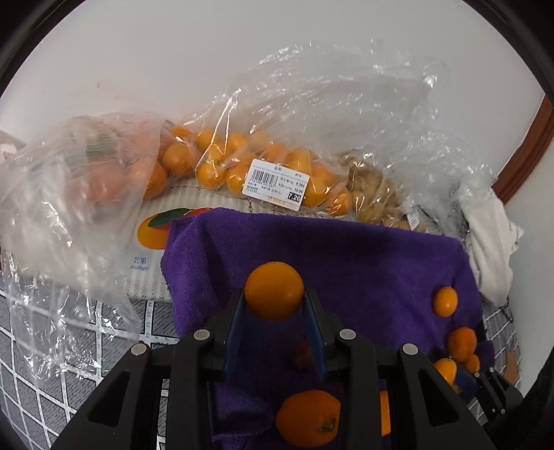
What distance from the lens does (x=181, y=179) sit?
0.208 meters

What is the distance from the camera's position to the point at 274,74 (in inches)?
6.34

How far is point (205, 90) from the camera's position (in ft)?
0.594

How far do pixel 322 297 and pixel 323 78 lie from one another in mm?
217

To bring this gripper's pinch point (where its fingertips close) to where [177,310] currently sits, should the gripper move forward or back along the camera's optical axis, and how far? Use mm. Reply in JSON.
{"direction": "back", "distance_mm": 22}

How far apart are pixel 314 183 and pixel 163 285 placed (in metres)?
0.166

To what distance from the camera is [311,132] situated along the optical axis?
0.687ft

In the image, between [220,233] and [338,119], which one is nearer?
[220,233]

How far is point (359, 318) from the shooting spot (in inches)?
6.38

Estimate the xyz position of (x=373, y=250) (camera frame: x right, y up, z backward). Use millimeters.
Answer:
(94, -10, -186)

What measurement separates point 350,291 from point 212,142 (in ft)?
0.617

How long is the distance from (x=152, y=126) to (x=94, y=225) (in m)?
0.115

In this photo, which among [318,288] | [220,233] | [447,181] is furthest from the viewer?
[447,181]

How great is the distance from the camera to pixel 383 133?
21.9cm

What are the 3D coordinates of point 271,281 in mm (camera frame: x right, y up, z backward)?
(-1, -21, -108)

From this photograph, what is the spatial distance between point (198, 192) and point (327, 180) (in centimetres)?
13.5

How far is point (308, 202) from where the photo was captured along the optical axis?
8.02 inches

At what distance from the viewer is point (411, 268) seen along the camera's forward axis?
20.3cm

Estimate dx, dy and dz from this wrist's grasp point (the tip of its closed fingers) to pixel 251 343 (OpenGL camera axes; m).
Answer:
(-0.015, -0.036, -0.003)

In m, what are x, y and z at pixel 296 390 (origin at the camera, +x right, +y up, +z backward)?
(0.016, -0.104, -0.121)

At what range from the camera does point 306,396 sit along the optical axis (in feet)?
0.333

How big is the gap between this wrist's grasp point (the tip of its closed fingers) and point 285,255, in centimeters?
4.2

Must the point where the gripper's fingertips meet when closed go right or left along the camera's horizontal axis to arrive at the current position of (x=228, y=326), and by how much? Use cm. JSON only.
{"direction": "left", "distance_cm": 1.9}

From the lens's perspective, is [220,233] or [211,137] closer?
[220,233]

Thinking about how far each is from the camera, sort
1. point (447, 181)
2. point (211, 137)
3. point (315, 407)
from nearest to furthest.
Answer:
1. point (315, 407)
2. point (211, 137)
3. point (447, 181)

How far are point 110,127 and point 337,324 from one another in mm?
236
